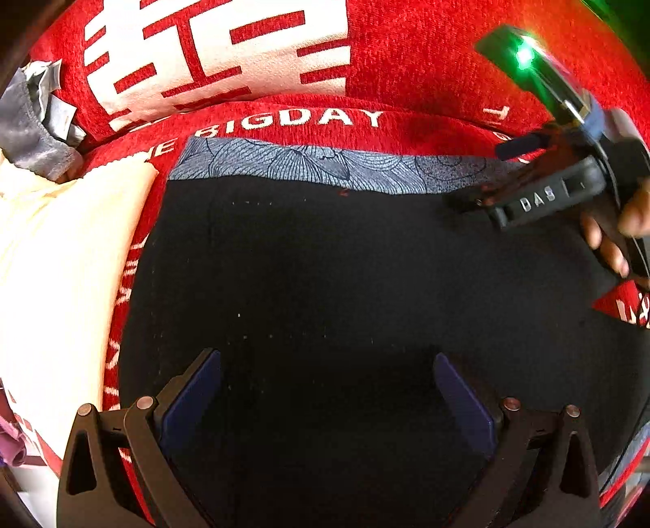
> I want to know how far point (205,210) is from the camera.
14.3 centimetres.
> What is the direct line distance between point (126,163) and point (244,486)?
28.6 centimetres.
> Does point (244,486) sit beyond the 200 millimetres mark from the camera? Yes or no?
No.
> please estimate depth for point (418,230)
15.4 centimetres.
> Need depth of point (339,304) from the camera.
12.8 centimetres.
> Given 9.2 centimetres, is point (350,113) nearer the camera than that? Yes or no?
No.
